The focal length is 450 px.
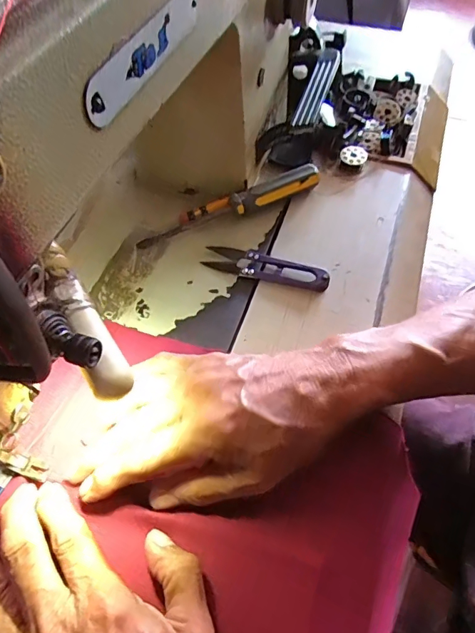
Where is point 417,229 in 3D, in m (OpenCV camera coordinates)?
(0.165, -0.080, 0.412)

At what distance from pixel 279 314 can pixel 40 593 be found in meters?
0.220

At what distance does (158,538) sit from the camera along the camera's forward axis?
0.783ft

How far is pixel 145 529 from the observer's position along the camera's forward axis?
24.8 centimetres

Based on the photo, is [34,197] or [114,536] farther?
[114,536]

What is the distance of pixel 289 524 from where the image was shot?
0.824ft

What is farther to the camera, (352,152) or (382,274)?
(352,152)

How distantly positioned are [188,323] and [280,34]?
0.256 m

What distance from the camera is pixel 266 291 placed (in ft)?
1.145

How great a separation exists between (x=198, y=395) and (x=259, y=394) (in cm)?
3.3

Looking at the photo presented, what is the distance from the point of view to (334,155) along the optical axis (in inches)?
16.97

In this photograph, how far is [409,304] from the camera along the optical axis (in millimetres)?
355

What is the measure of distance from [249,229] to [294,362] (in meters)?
0.160

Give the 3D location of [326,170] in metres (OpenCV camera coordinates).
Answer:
(0.084, -0.137, 0.423)

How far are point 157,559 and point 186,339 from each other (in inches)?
5.68

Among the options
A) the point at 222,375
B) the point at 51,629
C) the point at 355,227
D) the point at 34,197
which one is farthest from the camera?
the point at 355,227

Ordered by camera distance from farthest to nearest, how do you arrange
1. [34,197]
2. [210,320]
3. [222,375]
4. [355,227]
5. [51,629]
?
[355,227] > [210,320] > [222,375] > [51,629] > [34,197]

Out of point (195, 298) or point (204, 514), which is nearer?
point (204, 514)

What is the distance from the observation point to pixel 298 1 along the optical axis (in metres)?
0.352

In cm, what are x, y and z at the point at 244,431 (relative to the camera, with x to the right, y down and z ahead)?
(0.4, 5.9, 22.9)

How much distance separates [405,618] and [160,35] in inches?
40.68

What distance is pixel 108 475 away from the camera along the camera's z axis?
0.241m

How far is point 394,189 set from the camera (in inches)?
16.21
